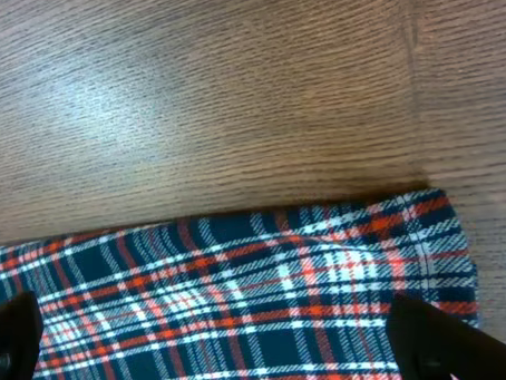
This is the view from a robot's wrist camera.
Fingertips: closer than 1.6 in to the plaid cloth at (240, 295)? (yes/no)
No.
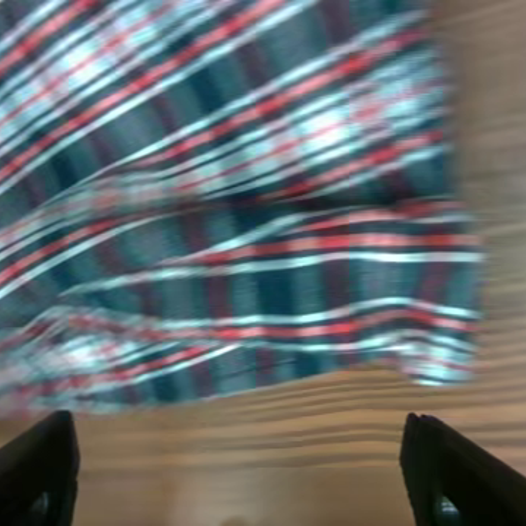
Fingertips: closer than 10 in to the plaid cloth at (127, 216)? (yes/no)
Yes.
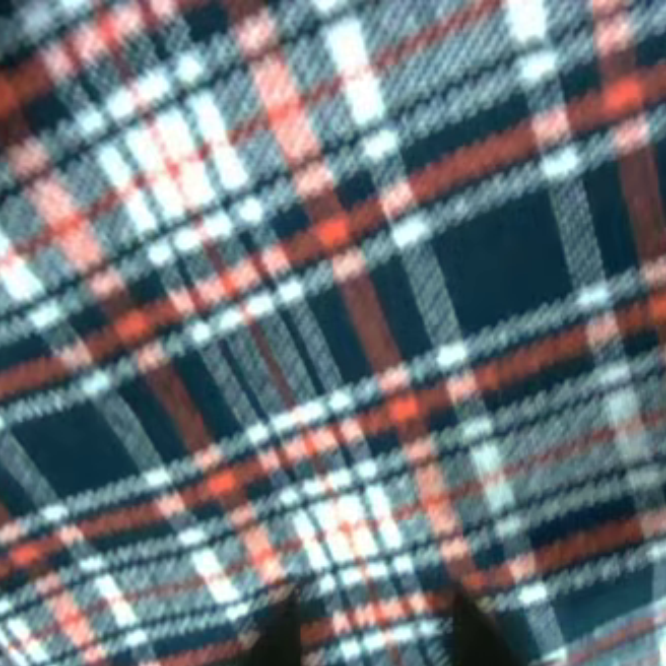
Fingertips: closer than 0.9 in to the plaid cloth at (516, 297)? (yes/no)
No.
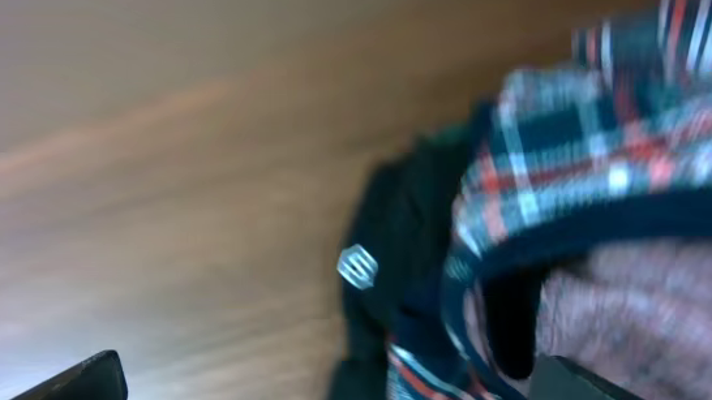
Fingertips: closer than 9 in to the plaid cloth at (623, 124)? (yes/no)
Yes.
